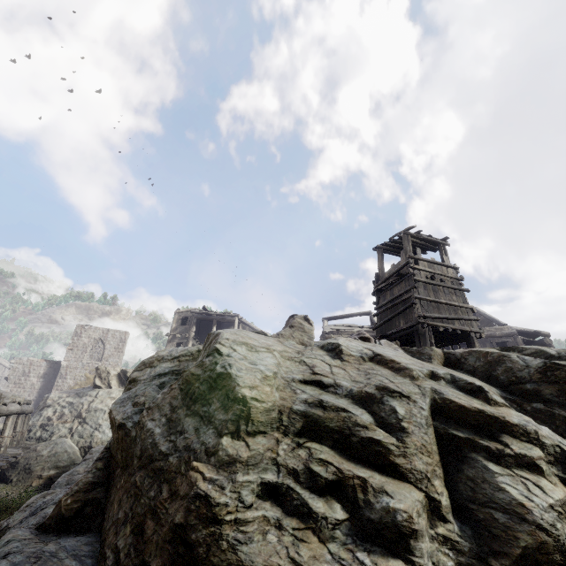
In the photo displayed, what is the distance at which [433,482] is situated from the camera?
3.40m

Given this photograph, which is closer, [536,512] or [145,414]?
[536,512]

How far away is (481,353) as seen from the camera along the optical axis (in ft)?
18.5

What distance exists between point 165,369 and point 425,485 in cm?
493

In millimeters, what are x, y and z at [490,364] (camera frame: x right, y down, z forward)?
(4008, 1581, 5469)

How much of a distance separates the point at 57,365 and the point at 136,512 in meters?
40.5

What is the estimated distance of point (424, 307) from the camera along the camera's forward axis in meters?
14.0

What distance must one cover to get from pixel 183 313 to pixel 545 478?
102 feet

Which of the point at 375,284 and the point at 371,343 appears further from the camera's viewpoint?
the point at 375,284

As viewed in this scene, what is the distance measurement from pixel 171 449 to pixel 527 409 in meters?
5.59

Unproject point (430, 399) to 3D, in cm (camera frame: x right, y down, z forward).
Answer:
(211, 167, 406)

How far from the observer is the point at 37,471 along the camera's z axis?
55.1 ft

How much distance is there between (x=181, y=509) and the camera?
9.53 ft

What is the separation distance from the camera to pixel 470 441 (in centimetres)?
377

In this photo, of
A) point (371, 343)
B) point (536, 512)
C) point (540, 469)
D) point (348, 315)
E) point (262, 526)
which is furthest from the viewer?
point (348, 315)

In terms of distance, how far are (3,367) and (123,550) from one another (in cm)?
6739

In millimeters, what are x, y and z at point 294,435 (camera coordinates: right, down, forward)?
(152, 1941, 3602)

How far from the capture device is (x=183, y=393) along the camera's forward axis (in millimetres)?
4094

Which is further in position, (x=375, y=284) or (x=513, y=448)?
(x=375, y=284)

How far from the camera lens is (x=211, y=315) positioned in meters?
31.4

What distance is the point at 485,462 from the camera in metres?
3.58

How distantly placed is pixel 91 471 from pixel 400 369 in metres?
5.71

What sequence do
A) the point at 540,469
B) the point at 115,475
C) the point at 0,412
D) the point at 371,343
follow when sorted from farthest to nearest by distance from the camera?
the point at 0,412
the point at 371,343
the point at 115,475
the point at 540,469
